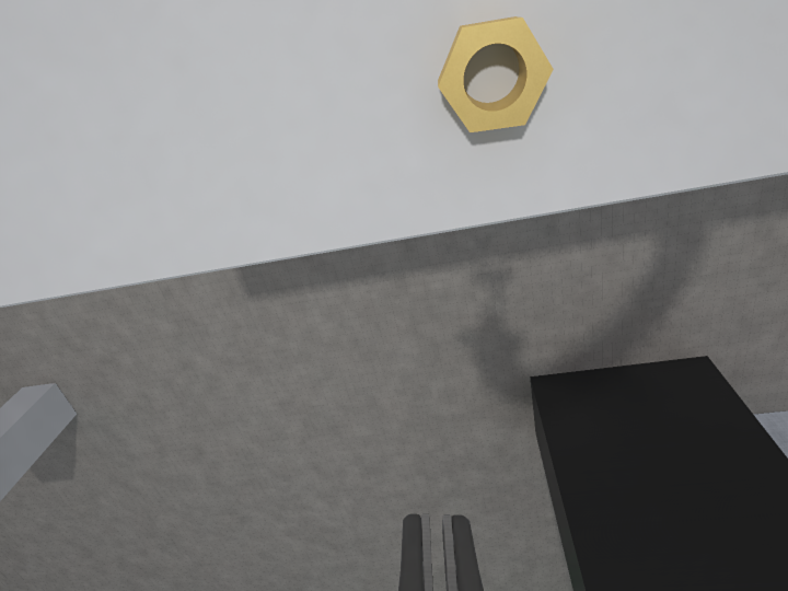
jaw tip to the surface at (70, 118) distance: 23.9 cm.
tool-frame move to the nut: 3.7 cm to the right; 9.2 cm up; 12.5 cm forward.
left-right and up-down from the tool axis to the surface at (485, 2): 2.2 cm to the right; 12.1 cm up.
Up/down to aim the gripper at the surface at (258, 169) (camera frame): Up.
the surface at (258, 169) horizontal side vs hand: Left.
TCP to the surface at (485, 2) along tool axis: 14.5 cm.
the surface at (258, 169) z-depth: 23.9 cm.
